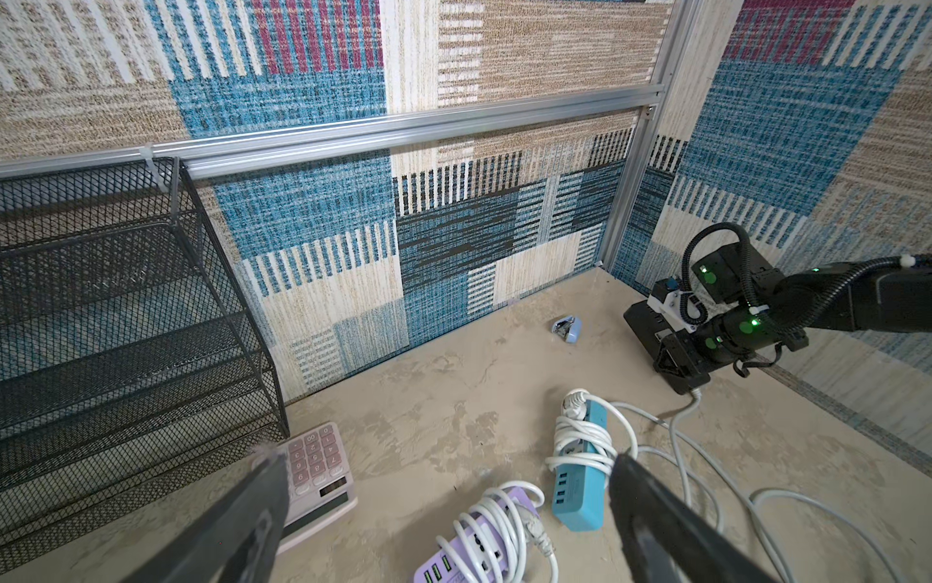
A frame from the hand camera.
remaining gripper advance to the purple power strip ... 10.7 cm
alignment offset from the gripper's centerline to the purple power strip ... 1.2 cm left, then 28.8 cm down
